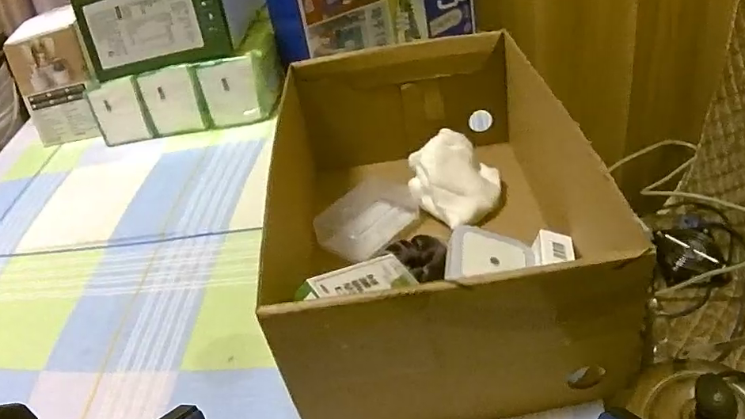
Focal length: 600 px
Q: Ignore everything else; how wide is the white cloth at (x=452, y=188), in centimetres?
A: 8.3 centimetres
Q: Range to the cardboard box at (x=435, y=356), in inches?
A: 12.9 inches
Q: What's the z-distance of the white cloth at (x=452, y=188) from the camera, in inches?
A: 20.5 inches
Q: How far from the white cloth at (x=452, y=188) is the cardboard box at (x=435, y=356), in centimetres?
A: 22.9 centimetres
